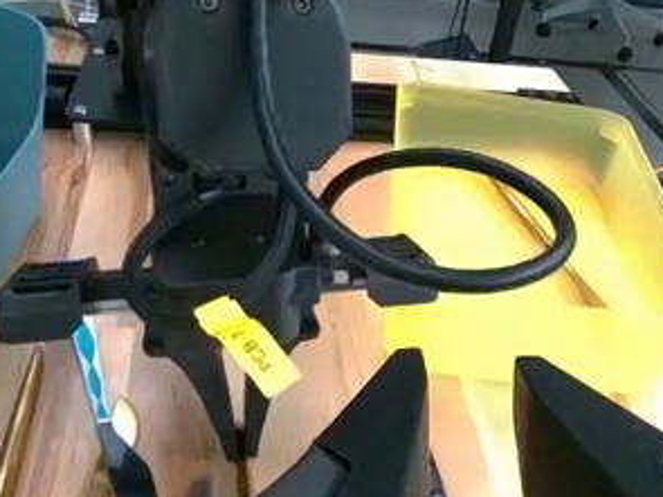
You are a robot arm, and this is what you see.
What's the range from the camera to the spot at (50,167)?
53.5 centimeters
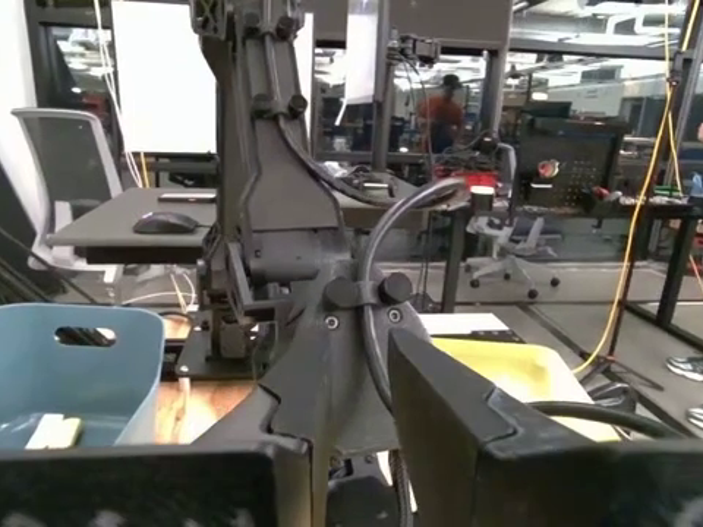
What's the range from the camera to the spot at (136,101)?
245.2 centimeters
